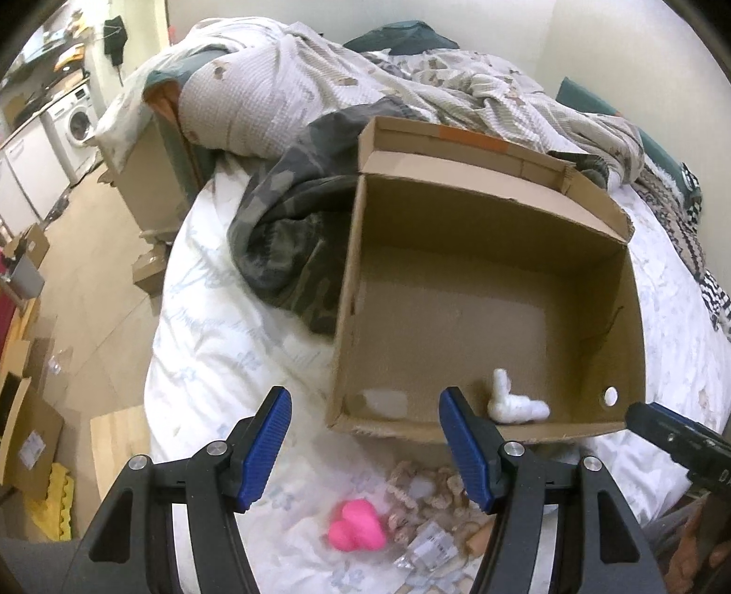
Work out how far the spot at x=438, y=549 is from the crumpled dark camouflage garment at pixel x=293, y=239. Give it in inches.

The distance from the spot at x=438, y=549 to the crumpled dark camouflage garment at pixel x=293, y=239 is 12.2 inches.

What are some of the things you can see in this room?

There is a bed with rumpled bedding, cardboard boxes, dark clothing, a bright pink object, a white object and a washing machine.

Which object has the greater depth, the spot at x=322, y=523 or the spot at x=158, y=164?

Between the spot at x=322, y=523 and the spot at x=158, y=164, the one lying at greater depth is the spot at x=158, y=164.

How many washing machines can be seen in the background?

Just one.

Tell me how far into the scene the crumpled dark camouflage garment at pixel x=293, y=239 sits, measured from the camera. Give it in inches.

The distance from the camera to the crumpled dark camouflage garment at pixel x=293, y=239 is 11.0 inches.

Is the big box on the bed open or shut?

The big box on the bed is open.

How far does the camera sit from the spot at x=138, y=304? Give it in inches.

Measured from the camera, the spot at x=138, y=304 is 31.6 inches away.

